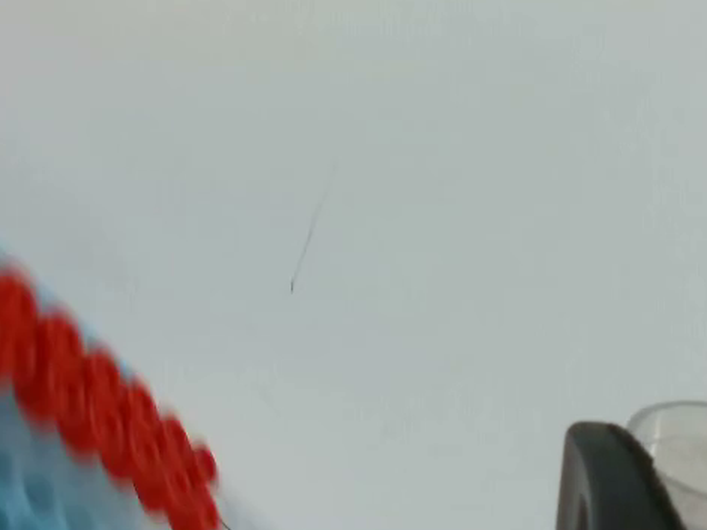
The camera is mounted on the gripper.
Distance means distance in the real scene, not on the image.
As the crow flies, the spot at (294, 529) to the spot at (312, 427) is 5.7 inches.
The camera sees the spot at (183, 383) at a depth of 27.5 inches.
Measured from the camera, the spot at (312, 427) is 30.1 inches away.
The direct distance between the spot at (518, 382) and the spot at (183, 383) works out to 11.1 inches.
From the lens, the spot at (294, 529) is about 33.7 inches away.
